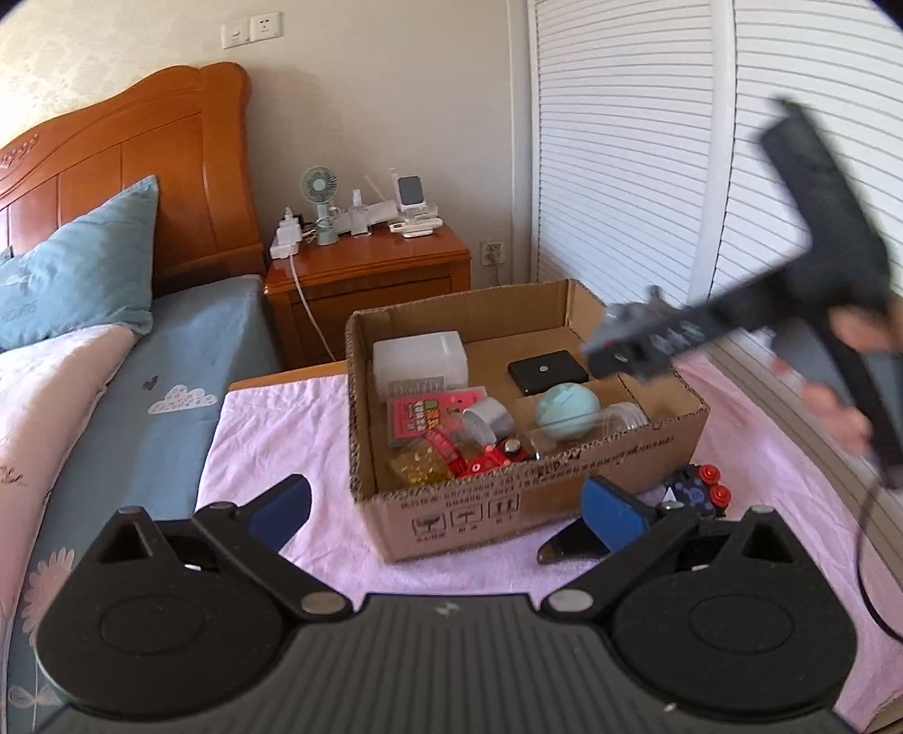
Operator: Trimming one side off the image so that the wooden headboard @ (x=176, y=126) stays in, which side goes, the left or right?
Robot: right
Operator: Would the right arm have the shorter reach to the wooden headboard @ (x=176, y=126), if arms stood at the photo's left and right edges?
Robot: no
